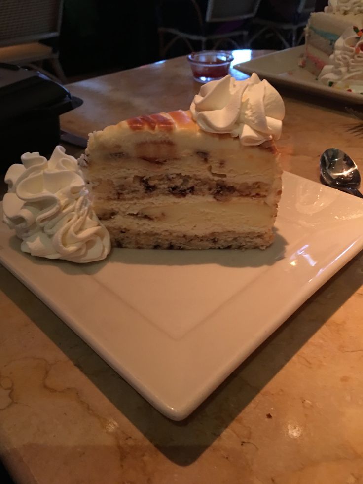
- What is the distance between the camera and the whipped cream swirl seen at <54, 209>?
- approximately 13.7 inches
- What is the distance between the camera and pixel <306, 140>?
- approximately 20.1 inches
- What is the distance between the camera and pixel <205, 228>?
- approximately 14.8 inches
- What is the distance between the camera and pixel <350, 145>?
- approximately 19.6 inches
